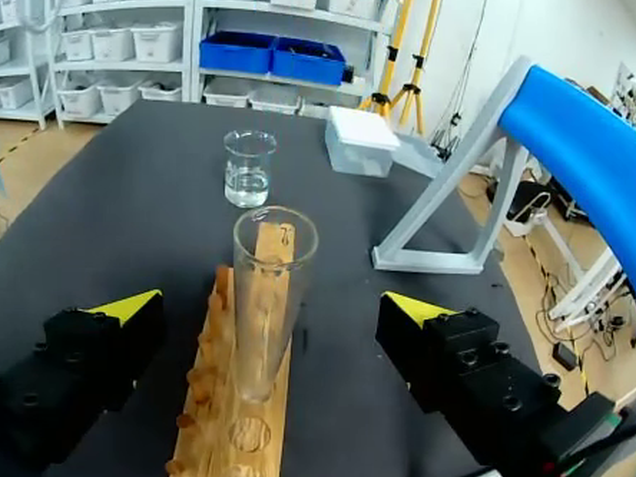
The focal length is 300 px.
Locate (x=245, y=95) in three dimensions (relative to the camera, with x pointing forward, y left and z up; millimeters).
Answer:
(1789, 464, 939)

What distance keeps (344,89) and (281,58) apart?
0.421 metres

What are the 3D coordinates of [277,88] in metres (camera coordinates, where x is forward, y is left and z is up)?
(1.883, 0.264, 1.030)

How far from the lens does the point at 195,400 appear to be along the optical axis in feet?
0.632

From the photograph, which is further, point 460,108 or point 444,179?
point 460,108

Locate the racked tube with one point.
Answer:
(271,272)

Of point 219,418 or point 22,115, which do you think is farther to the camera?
point 22,115

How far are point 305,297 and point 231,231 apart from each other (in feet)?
0.394

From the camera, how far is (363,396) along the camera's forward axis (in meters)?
0.242

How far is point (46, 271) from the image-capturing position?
23.0cm

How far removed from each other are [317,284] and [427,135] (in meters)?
2.476

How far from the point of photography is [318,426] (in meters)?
0.215

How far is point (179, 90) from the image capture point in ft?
5.232

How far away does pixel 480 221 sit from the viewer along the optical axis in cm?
192.5

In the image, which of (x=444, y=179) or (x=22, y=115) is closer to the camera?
(x=444, y=179)

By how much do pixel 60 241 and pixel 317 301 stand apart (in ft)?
1.000

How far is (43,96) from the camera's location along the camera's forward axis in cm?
147.4

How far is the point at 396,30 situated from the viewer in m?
1.308
